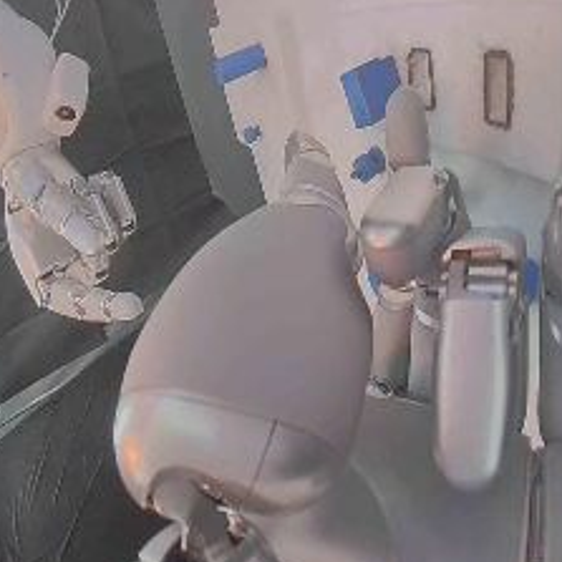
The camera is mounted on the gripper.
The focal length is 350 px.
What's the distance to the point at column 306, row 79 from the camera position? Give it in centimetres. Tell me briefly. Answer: Close to 21.5 cm.
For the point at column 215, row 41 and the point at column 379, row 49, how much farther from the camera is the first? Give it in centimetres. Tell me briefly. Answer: 17.7 cm more distance.
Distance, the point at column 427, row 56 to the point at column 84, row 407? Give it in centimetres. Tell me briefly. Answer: My estimate is 127.9 cm.
